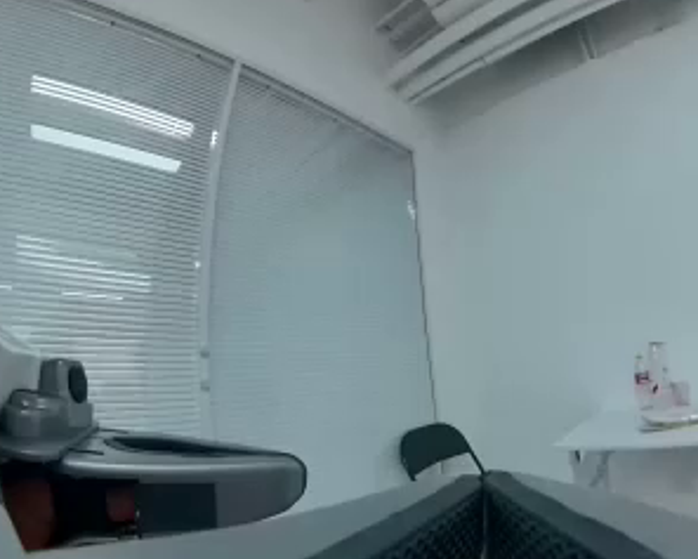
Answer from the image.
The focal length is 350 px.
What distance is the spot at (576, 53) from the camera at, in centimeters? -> about 160.8 centimeters
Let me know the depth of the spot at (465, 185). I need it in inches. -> about 84.3 inches
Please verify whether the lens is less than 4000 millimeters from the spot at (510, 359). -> yes
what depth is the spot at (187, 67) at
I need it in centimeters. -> about 142.7 centimeters
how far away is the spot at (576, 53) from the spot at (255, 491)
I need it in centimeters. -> about 242.2 centimeters
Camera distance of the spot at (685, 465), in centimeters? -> about 91.3 centimeters
